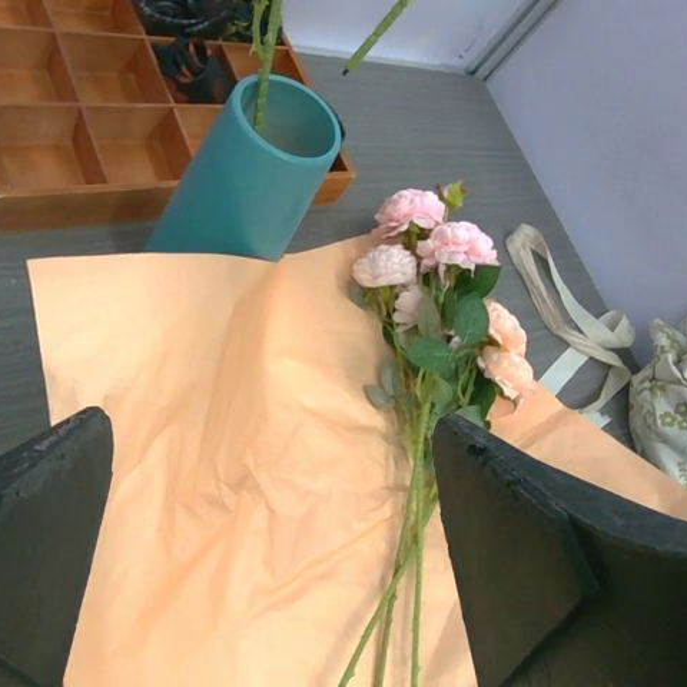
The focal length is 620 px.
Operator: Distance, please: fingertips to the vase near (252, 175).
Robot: The fingertips are 240 millimetres from the vase near (252, 175).
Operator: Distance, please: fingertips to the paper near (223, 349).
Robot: The fingertips are 240 millimetres from the paper near (223, 349).
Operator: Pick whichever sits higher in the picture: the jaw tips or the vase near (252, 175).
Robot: In the picture, the vase near (252, 175) appears higher than the jaw tips.
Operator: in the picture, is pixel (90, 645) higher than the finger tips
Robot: No.
